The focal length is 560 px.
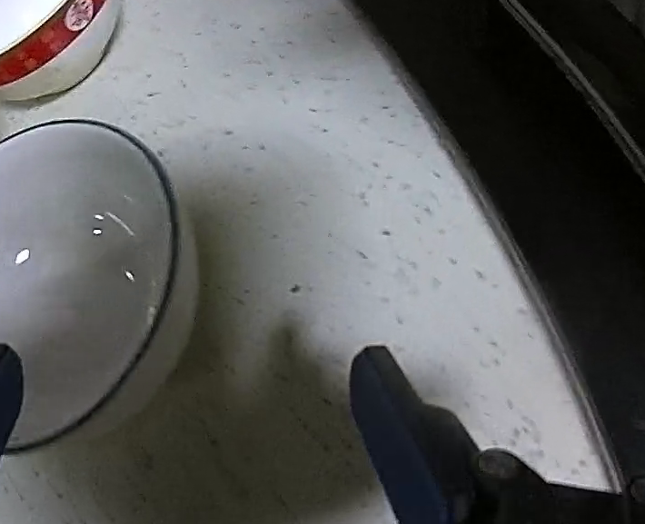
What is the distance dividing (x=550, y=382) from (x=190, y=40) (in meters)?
0.211

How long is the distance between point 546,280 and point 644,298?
0.035m

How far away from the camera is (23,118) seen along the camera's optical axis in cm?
24.5

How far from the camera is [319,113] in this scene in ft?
0.697

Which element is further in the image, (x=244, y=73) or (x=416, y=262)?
(x=244, y=73)

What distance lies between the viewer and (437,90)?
0.653ft

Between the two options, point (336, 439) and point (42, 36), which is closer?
point (336, 439)

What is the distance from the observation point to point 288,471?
16.1cm

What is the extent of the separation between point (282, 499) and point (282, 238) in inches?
3.44

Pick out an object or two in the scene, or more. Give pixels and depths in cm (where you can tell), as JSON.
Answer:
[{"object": "red-banded bowl", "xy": [34, 14]}, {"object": "black stove", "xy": [634, 151], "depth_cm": 16.9}, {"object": "blue-rimmed white bowl", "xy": [53, 269], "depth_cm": 19.0}]

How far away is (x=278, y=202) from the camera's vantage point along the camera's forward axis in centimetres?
19.9

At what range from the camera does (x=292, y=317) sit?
18.1cm

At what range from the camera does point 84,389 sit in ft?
0.575

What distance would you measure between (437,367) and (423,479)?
3.40 inches

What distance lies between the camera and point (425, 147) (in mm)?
198

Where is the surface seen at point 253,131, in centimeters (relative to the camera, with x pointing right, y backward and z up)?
(-2.7, -21.4, 5.1)

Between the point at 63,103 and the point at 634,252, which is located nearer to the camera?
the point at 634,252

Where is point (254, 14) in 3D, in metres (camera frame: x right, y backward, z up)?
(-0.028, -0.242, 0.115)
